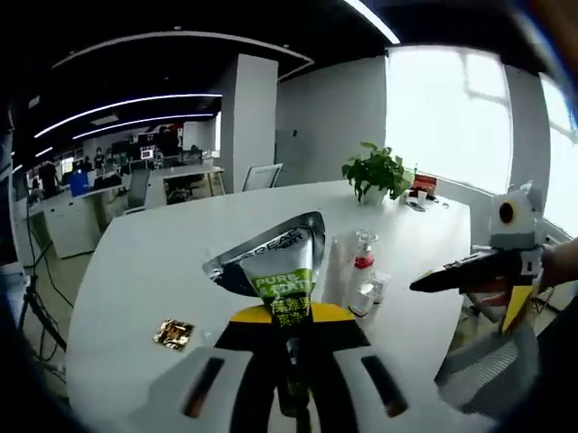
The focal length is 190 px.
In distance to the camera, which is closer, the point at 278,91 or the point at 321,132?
the point at 321,132

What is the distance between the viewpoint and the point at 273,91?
2663mm

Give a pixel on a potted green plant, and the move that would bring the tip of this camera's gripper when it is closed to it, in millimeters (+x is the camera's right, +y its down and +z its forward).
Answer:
(377, 170), offset (444, -281, 773)

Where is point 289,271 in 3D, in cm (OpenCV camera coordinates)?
(-0.2, 3.2, 10.6)

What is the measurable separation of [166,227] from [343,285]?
697mm

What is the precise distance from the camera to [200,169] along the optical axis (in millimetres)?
2437

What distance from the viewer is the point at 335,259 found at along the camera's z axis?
0.231m

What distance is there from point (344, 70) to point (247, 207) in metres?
2.899

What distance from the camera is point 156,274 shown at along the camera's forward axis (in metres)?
0.383

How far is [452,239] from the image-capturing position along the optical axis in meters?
0.609

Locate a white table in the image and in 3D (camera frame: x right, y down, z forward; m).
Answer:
[163, 262], at (-0.366, 0.131, 0.437)

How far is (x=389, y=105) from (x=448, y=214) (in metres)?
1.880

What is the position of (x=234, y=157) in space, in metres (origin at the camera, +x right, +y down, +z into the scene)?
(-0.879, -0.879, 2.695)

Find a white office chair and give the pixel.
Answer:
(260, 175)

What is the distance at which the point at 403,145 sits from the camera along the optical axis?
6.872ft

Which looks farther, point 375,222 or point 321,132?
point 321,132

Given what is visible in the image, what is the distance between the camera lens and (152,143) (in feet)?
11.958

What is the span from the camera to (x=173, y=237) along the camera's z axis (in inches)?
22.59

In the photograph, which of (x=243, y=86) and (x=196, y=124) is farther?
(x=196, y=124)

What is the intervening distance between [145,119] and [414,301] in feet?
21.533

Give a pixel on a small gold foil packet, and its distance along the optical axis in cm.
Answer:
(174, 334), 24.1 cm
